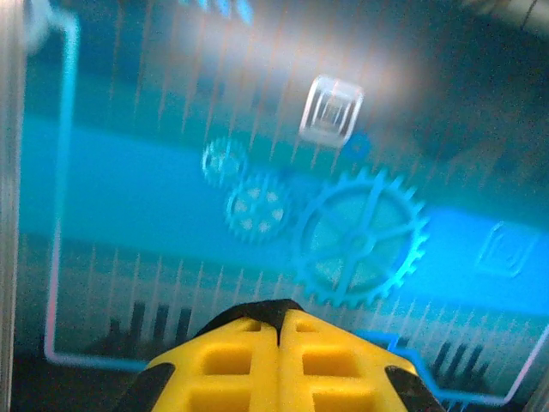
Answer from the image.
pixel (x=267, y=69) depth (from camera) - 20.5 in
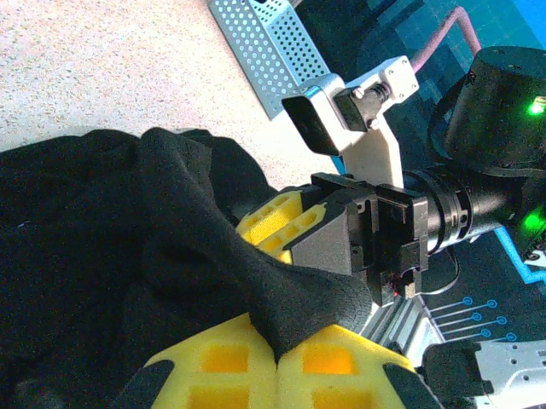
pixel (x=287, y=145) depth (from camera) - 24.3 in
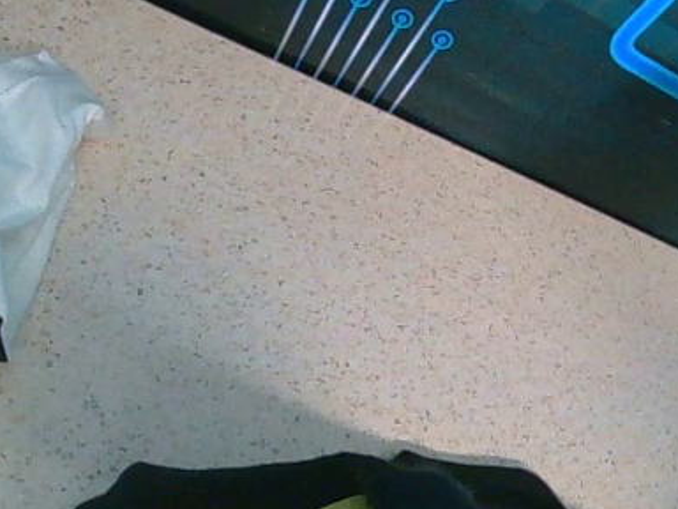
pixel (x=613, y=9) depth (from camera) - 20.0 in
